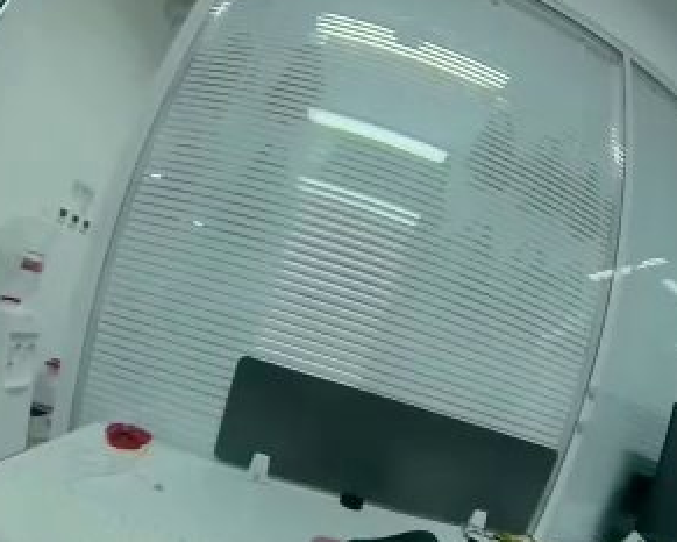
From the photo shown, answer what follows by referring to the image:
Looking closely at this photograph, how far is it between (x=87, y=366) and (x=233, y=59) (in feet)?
2.70

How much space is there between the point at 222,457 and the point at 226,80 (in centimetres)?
88.3

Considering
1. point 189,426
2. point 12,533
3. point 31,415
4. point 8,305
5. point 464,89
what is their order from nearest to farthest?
point 12,533 < point 189,426 < point 464,89 < point 8,305 < point 31,415

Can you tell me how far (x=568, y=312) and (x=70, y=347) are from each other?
47.22 inches

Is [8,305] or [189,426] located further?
[8,305]

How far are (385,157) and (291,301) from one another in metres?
0.40

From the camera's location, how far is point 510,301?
81.2 centimetres

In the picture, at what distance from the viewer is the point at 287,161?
0.82 metres

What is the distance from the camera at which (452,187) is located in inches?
33.48

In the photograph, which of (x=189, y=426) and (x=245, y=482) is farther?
(x=189, y=426)

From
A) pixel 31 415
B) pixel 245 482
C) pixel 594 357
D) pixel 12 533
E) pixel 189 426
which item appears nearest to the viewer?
pixel 12 533

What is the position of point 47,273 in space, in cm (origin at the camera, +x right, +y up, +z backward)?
(-164.0, 9.1, -168.3)

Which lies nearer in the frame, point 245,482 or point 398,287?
point 245,482

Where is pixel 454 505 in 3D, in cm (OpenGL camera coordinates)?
(27.8, -50.9, -65.3)

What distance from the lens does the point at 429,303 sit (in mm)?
786

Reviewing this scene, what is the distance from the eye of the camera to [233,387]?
66.0 centimetres

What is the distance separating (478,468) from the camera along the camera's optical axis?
2.216ft

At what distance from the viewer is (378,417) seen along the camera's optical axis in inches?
26.67

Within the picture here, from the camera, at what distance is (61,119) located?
4.834 feet

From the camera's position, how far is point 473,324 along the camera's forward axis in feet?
2.59

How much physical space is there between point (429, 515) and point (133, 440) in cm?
67.1

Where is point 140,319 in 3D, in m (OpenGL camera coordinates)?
(-0.434, -0.089, -0.706)

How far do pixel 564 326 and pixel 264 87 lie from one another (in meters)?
0.93
